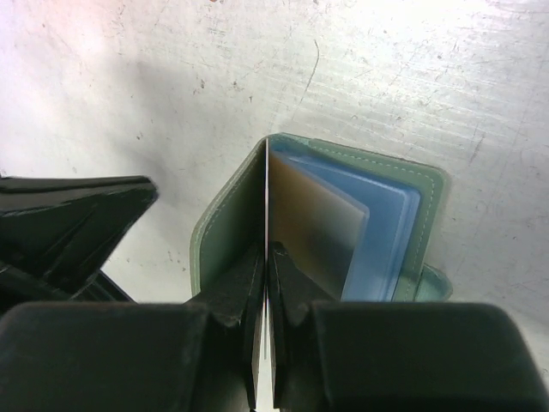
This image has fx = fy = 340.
(1) Please give distance of the worktop seen at (128, 86) from the surface at (292, 72). In m, please.
Solution: 0.132m
(2) Judging by depth only, is the gold card seen at (310, 225) nearer to the viewer than the worktop seen at (128, 86)?
Solution: Yep
(3) How far away does the surface at (101, 239) sit from the point where this was shot, in m?
Solution: 0.201m
(4) How far are the gold card seen at (310, 225) and the surface at (355, 57) from each other, in m?
Solution: 0.068m
